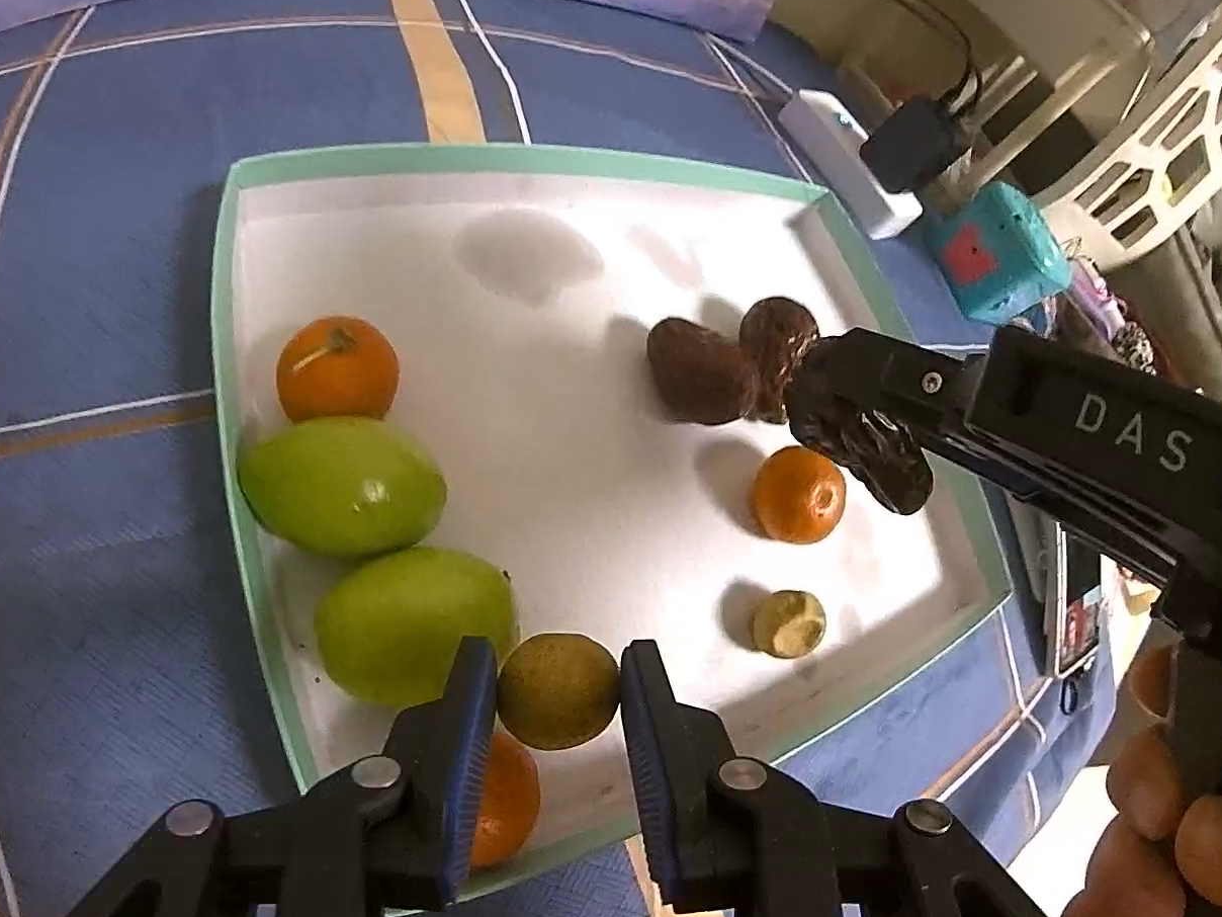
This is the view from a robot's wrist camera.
* **true width of the small round brownish fruit at x=705, y=379:** 1.5 inches
* **the orange at x=335, y=369 or the small round brownish fruit at x=705, y=379 in front:** the orange
* **est. distance the small yellow fruit at x=790, y=620 to the small brownish-green round fruit at x=559, y=680:** 4.3 inches
* **more distant: the small yellow fruit at x=790, y=620 or the small brownish-green round fruit at x=559, y=680:** the small yellow fruit
